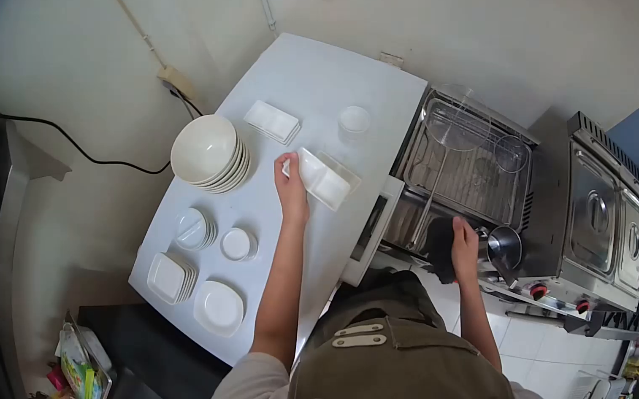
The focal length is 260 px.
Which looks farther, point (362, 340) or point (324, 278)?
point (324, 278)

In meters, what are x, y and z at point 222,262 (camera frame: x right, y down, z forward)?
(-0.233, 0.152, 0.577)

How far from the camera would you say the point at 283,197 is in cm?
45.8

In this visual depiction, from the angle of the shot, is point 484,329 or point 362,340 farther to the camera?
point 484,329

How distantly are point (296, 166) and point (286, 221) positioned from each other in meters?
0.099

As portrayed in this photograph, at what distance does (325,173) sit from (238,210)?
245 millimetres

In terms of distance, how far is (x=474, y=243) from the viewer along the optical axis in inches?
15.96

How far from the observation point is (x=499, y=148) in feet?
2.170

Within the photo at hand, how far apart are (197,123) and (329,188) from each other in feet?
0.991

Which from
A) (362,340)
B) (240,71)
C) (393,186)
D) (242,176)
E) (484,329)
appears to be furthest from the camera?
(240,71)

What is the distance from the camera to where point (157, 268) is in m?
0.505

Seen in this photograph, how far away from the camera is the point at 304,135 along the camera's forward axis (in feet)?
2.084

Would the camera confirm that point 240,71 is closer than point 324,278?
No

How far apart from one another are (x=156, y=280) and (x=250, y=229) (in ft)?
0.899

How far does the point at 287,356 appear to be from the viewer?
1.252ft

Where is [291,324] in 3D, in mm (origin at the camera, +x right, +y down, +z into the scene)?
(-53, 220, 418)

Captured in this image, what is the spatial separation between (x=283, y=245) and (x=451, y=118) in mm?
628

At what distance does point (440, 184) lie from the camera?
2.527ft

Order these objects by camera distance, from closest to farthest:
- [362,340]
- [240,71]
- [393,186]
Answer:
[362,340]
[393,186]
[240,71]

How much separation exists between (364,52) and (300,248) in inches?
26.78

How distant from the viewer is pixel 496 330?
3.725ft

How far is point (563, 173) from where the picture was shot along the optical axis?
20.19 inches

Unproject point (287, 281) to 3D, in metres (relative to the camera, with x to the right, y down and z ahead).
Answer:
(-0.056, 0.140, 0.425)
